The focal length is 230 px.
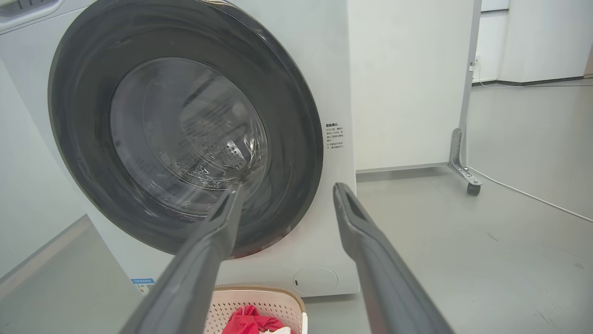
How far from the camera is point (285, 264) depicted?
1.839 feet

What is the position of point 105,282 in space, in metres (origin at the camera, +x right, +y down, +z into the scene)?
(-0.721, 0.370, 0.849)

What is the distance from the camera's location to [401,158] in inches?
42.10

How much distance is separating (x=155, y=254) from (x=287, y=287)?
1.092 ft

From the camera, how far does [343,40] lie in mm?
357

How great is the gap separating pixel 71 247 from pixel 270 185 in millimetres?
1266

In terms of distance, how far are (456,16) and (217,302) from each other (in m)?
1.21

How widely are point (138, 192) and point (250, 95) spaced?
1.053ft

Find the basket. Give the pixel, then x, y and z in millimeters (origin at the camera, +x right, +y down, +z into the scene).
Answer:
(241, 298), at (-130, 270, 541)

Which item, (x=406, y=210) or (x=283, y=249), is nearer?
(x=283, y=249)

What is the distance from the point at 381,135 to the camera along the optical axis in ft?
3.35

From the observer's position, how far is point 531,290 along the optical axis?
0.55 metres

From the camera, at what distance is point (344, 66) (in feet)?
1.23

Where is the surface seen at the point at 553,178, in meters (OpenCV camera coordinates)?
(1.113, -0.023, 0.944)

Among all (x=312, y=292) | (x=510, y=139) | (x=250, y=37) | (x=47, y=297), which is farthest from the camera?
(x=510, y=139)

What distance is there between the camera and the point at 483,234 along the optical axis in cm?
74.7

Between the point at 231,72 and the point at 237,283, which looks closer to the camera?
the point at 231,72

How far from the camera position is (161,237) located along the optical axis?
0.50m
